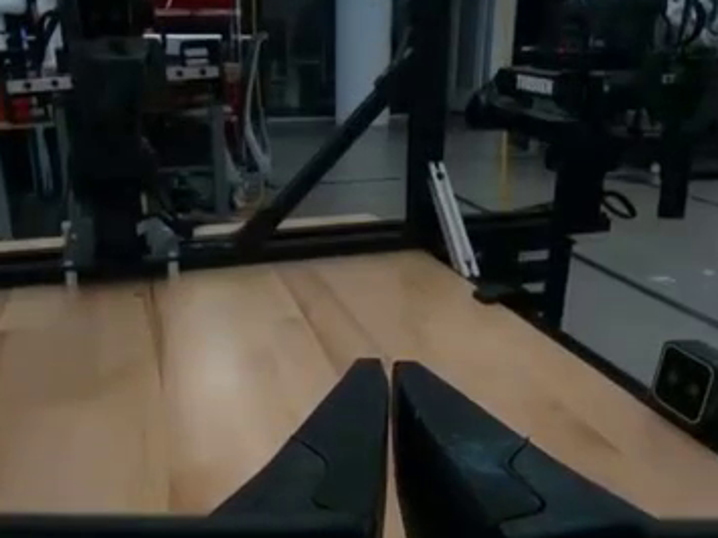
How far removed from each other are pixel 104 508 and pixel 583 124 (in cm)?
71.8

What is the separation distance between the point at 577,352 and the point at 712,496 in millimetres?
188

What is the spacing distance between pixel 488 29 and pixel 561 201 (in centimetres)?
459.2

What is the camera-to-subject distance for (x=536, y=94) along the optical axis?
2.949 feet

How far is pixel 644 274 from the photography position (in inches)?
129.16

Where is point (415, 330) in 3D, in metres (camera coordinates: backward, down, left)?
(-0.598, 0.056, -0.051)

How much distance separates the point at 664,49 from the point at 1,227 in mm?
3117

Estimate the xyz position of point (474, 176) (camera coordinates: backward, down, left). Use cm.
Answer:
(-445.8, -61.8, -77.4)

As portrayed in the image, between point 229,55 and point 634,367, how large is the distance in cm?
217.7

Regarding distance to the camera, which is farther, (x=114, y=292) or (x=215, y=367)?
(x=114, y=292)

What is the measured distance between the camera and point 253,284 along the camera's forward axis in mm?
706

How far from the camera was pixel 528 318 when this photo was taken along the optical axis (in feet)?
2.060

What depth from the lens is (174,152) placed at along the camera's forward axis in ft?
10.444

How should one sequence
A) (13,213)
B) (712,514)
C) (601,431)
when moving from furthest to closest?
(13,213) → (601,431) → (712,514)

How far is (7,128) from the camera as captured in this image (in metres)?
2.667

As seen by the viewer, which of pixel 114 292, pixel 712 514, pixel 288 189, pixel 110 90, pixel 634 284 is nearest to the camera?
pixel 712 514

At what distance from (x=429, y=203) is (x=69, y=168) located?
0.414 meters

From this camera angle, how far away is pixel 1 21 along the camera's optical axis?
2.313 metres

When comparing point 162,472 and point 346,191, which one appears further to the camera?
point 346,191

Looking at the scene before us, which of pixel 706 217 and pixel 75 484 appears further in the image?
pixel 706 217

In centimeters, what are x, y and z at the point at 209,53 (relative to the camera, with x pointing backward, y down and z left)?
(-57.3, -18.8, 13.1)

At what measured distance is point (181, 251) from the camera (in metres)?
0.742

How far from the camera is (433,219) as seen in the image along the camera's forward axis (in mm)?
818
